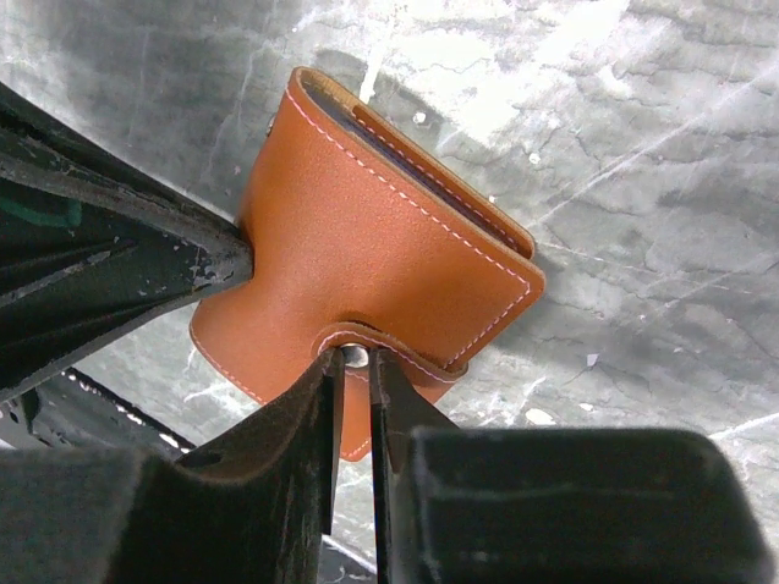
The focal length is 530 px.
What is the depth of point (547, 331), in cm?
14.6
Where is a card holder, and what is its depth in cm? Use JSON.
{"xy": [395, 268], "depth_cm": 13.2}
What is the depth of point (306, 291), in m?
0.148
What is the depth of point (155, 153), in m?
0.169
